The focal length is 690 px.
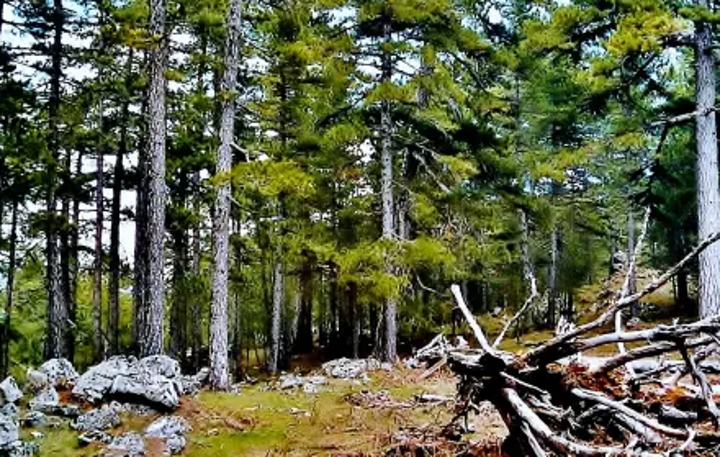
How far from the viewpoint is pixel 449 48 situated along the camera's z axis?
563 inches

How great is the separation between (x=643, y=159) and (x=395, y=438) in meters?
20.3

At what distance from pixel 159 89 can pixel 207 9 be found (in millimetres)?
2736

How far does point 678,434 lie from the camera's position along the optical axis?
17.1 ft

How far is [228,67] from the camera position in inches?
459

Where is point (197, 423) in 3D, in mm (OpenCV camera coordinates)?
(-2063, 2464, 8940)

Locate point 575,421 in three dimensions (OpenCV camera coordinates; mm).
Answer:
(1807, 1618, 5874)

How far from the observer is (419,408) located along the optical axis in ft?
29.9

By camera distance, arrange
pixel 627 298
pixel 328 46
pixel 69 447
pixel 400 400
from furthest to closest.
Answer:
pixel 328 46
pixel 400 400
pixel 69 447
pixel 627 298

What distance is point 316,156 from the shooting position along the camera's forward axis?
1605cm

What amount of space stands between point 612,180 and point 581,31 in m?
11.6

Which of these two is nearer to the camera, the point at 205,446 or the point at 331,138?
the point at 205,446

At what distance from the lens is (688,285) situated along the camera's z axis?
2649 cm

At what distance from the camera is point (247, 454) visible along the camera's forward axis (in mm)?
7637

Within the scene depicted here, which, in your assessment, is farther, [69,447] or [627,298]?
[69,447]

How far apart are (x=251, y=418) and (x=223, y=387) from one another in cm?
248

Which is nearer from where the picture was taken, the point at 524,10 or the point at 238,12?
the point at 238,12

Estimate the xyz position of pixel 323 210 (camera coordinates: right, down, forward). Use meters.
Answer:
(-0.97, -0.48, 18.28)

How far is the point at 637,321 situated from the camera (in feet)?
70.5

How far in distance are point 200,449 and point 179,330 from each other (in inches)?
531

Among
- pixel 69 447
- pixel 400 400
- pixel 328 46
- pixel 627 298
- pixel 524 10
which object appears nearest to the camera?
pixel 627 298

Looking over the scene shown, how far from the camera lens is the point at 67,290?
17.0m

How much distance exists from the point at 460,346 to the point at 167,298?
15.9 metres
